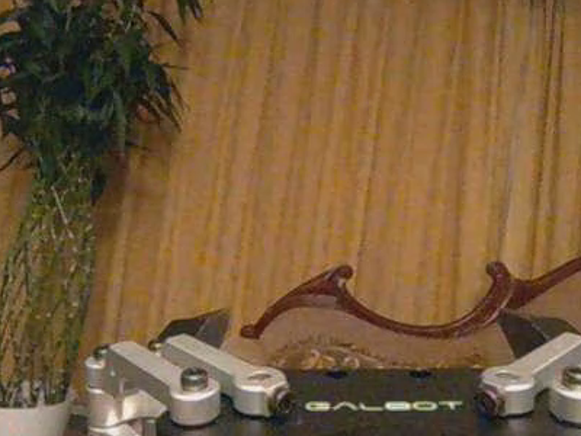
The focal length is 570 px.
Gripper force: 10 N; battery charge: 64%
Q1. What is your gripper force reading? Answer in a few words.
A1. 10 N

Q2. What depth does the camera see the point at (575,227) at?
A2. Approximately 8.2 feet.

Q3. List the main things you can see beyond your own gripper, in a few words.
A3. Potted plant, curtain, carved wooden furniture

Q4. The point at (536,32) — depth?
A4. 8.3 feet.

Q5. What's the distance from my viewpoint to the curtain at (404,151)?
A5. I'd estimate 8.5 feet.

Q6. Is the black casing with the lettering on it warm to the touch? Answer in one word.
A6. Unknown

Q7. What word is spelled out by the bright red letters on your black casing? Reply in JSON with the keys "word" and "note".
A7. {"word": "GALBOT", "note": "The letters are pale, not bright red."}

